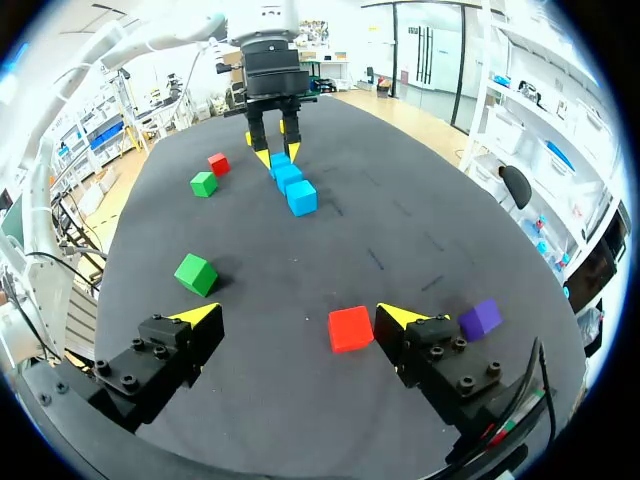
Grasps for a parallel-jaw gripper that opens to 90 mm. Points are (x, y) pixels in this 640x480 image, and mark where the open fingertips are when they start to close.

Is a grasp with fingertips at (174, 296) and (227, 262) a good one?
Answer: Yes

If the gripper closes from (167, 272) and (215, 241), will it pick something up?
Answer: No

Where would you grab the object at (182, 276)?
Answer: [[184, 296], [214, 262]]

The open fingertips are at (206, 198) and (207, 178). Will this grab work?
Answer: Yes

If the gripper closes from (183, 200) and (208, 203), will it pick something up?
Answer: No

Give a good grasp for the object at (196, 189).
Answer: [[190, 191], [217, 191]]

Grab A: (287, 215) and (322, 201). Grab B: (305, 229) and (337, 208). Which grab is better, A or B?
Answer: A

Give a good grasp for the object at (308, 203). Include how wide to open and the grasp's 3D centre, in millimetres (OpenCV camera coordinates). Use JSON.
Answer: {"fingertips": [[282, 209], [320, 196]], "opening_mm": 54, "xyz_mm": [-7, -40, 274]}

